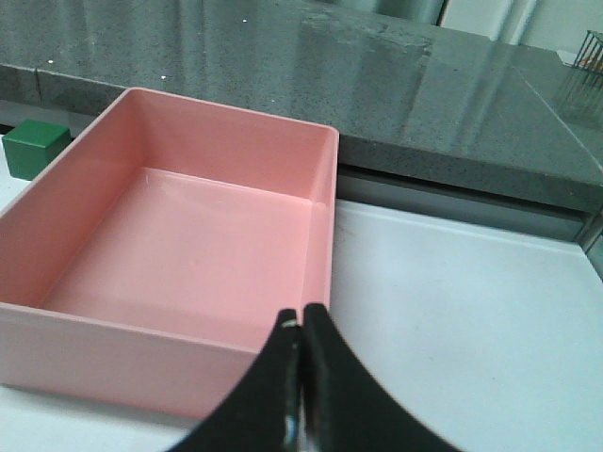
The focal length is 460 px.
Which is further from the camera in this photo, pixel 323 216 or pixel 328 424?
pixel 323 216

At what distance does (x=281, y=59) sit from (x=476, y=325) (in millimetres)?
469

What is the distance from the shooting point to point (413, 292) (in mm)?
493

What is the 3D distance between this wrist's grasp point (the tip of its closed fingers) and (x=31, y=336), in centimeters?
24.2

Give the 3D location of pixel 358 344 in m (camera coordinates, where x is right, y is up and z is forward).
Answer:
(0.055, -0.118, 0.426)

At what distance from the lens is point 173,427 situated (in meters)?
0.337

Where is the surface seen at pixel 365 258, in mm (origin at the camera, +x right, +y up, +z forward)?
(75, -49, 522)

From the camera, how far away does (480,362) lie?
436 millimetres

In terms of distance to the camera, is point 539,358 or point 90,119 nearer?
point 539,358

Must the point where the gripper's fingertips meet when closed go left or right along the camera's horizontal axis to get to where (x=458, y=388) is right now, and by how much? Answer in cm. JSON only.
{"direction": "right", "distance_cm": 13.7}

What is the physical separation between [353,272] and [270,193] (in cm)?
15.3

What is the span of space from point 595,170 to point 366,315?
37.1 centimetres

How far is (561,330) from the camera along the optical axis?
488 millimetres

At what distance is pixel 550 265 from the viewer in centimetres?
57.6

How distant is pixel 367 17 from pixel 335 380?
1.051 m

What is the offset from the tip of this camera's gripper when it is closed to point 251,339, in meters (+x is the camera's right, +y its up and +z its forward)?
(-0.044, -0.076, 0.286)

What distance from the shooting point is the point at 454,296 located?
501 millimetres

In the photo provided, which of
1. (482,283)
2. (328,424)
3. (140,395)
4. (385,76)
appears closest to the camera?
(328,424)

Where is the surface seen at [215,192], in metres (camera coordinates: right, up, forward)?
(-0.100, 0.027, 0.560)

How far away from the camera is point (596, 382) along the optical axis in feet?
1.446

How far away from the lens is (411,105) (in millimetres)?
655

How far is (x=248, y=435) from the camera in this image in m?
0.064

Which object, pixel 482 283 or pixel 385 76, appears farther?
pixel 385 76

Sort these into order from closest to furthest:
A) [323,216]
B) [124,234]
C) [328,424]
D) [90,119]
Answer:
[328,424] < [323,216] < [124,234] < [90,119]

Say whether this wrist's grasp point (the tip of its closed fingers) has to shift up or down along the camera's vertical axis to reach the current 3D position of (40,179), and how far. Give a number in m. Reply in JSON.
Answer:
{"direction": "up", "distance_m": 0.060}

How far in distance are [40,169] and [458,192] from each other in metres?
0.496

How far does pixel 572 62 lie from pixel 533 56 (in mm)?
92
